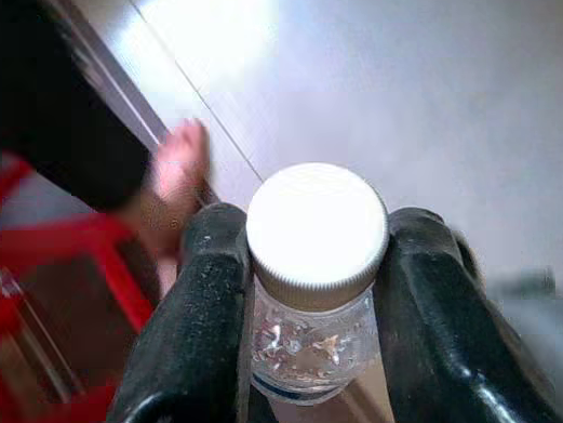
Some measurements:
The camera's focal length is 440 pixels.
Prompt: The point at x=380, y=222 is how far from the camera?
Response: About 0.084 meters.

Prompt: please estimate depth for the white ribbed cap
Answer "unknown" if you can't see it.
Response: About 0.084 meters.

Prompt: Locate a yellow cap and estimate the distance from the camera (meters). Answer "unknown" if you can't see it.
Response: unknown

